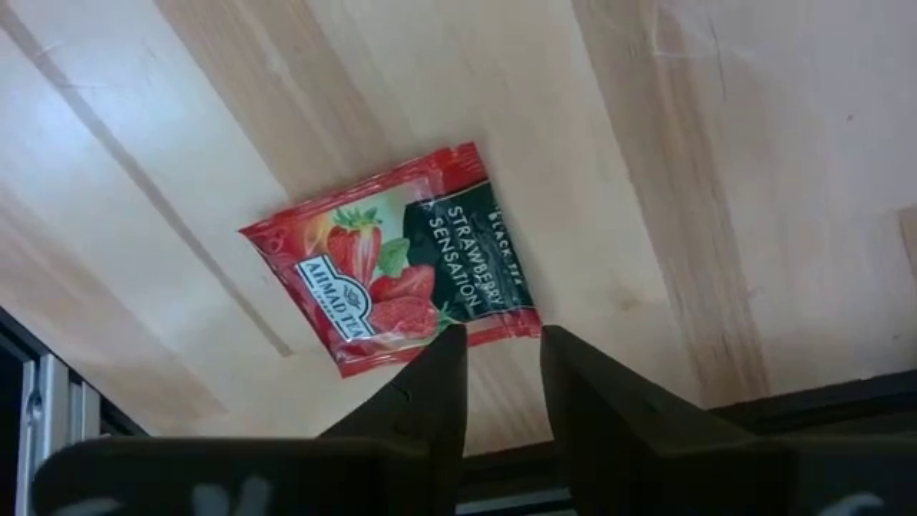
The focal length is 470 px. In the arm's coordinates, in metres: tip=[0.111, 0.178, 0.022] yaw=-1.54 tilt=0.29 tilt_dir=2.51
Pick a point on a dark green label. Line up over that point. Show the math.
Dark green label: pixel (479, 264)
Spot straight below the gripper: (516, 265)
Error right in the picture ≈ -0.011 m
Error up in the picture ≈ -0.001 m
Picture right, in the arm's axes = (cos(yaw), sin(yaw)) = (cos(-1.54), sin(-1.54)) = (0.031, -1.000)
Picture up, in the arm's axes = (-sin(yaw), cos(yaw)) = (1.000, 0.031)
Move = error right × picture right + error up × picture up = -0.011 × (0.031, -1.000) + (-0.001) × (1.000, 0.031) = (-0.001, 0.011) m
New position = tip + move = (0.111, 0.178) + (-0.001, 0.011) = (0.110, 0.189) m
Distance to move = √((-0.001)² + 0.011²) = 0.011 m
Lined up already (within 0.02 m)? 0.011 < 0.02, so yes
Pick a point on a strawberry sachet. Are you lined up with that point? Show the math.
Strawberry sachet: pixel (394, 258)
Spot straight below the gripper: (516, 265)
Error right in the picture ≈ -0.037 m
Error up in the picture ≈ -0.002 m
Picture right, in the arm's axes = (cos(yaw), sin(yaw)) = (cos(-1.54), sin(-1.54)) = (0.031, -1.000)
Picture up, in the arm's axes = (-sin(yaw), cos(yaw)) = (1.000, 0.031)
Move = error right × picture right + error up × picture up = -0.037 × (0.031, -1.000) + (-0.002) × (1.000, 0.031) = (-0.003, 0.037) m
New position = tip + move = (0.111, 0.178) + (-0.003, 0.037) = (0.108, 0.215) m
Distance to move = √((-0.003)² + 0.037²) = 0.037 m
Lined up (within 0.02 m)? 0.037 ≥ 0.02, so no
